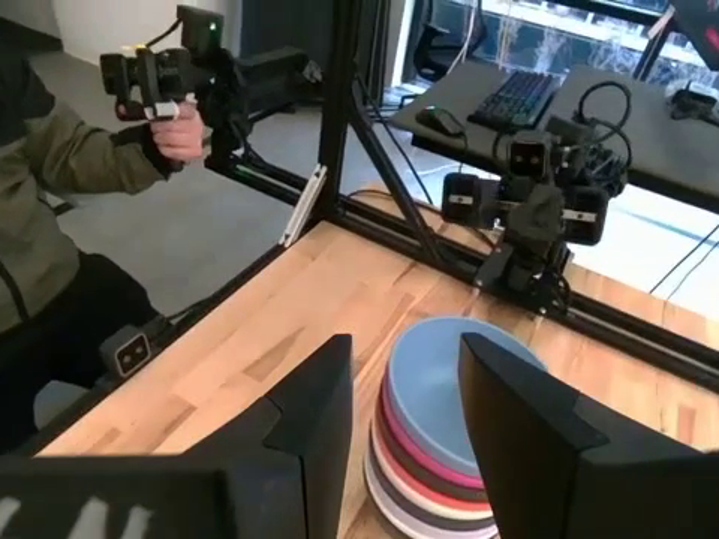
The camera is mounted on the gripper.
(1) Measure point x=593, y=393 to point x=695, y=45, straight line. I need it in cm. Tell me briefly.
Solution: approx 74.6 cm
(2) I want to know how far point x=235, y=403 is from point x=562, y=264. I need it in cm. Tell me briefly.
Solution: 56.5 cm
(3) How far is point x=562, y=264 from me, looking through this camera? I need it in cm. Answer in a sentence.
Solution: I'd say 81.2 cm.
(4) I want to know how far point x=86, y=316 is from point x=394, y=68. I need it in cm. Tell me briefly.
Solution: Looks like 303.4 cm.
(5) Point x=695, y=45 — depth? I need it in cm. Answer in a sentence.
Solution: Point x=695, y=45 sits about 94.0 cm away.
